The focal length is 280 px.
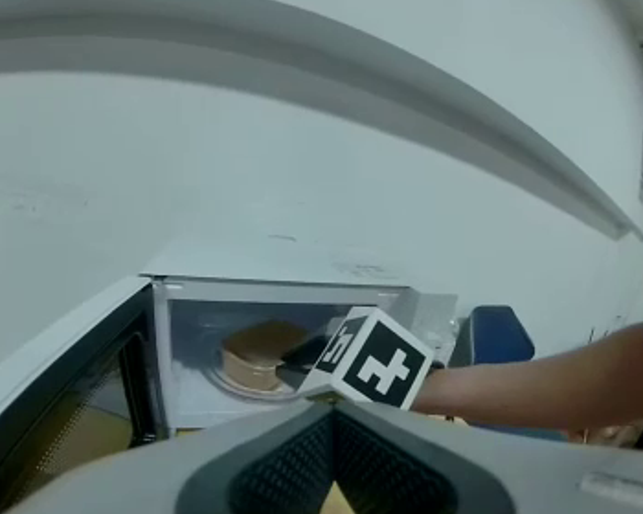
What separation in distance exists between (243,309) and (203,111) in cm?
48.1

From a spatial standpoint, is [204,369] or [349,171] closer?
[204,369]

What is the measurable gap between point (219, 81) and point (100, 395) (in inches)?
27.10

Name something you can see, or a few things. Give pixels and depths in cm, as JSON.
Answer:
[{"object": "tan container", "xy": [265, 349], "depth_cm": 45.7}]

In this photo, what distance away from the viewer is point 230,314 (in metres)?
0.581

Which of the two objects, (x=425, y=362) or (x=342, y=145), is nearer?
(x=425, y=362)

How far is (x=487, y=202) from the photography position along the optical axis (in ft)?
3.111

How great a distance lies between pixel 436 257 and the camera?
908mm

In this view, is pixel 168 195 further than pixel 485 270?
No

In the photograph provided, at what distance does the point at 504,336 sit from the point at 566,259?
74.8cm

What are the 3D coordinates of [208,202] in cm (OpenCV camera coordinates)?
(-27.5, -13.4, 64.6)

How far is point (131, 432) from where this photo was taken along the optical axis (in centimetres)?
24.4

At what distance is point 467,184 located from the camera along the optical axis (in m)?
0.896

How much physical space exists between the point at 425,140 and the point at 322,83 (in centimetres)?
36.0

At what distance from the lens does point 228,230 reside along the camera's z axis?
0.674 metres

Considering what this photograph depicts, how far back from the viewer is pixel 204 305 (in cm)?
56.9

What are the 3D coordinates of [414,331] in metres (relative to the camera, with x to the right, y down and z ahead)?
(0.138, 0.110, 0.391)

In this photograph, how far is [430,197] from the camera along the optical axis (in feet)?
2.799
